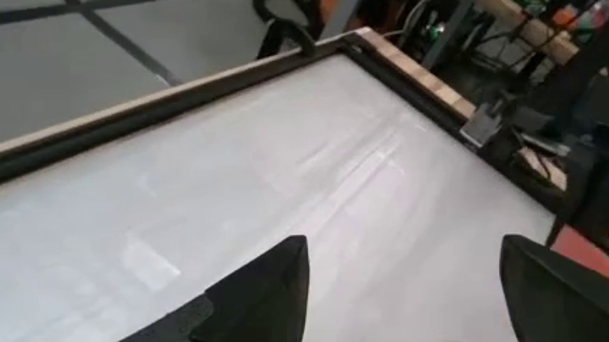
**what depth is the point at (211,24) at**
2.35m.

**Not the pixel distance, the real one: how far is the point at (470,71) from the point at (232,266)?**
2.71m.

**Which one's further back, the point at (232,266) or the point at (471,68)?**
The point at (471,68).

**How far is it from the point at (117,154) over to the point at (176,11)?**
1.98m.

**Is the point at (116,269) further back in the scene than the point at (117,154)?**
No.

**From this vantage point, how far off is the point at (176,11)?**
2.30m.

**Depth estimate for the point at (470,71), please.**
2.82m.

